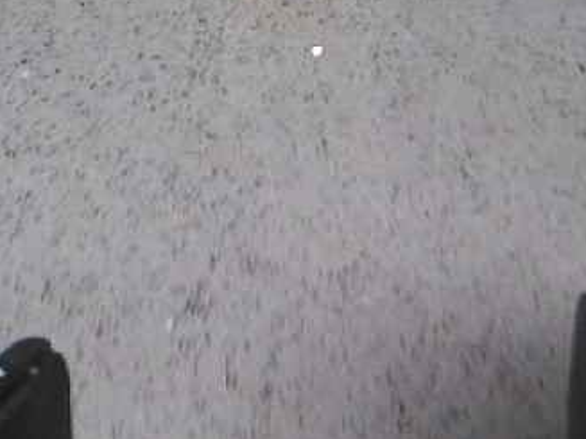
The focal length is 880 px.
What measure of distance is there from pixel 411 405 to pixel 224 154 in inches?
4.16

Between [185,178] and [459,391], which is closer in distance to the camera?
[459,391]

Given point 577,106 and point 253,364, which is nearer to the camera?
point 253,364

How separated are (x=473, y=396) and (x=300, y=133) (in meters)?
0.106

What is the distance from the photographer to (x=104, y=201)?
307 millimetres

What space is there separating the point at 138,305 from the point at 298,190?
0.215 feet

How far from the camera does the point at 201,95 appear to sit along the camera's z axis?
1.048ft

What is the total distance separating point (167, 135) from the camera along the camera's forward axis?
0.315 metres

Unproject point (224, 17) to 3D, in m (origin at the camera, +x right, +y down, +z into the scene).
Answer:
(-0.026, -0.077, 0.331)

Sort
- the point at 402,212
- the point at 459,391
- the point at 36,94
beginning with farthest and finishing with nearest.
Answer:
the point at 36,94 → the point at 402,212 → the point at 459,391

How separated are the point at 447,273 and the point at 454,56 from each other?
0.083 m

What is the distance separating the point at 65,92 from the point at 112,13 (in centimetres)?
3.7

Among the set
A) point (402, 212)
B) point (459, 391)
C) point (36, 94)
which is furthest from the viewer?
point (36, 94)

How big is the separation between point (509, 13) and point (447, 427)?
15.3 centimetres

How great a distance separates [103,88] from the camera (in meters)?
0.323

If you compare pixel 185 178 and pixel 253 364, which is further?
pixel 185 178

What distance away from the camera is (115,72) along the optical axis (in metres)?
0.325

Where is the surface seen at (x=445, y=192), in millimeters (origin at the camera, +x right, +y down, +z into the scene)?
(52, -9, 301)

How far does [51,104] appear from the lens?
0.321 m

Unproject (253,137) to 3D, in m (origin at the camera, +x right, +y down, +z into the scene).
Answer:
(-0.014, -0.029, 0.312)

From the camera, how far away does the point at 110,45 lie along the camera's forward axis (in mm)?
329

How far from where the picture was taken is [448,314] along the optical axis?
0.286 m

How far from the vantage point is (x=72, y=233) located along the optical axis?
303mm
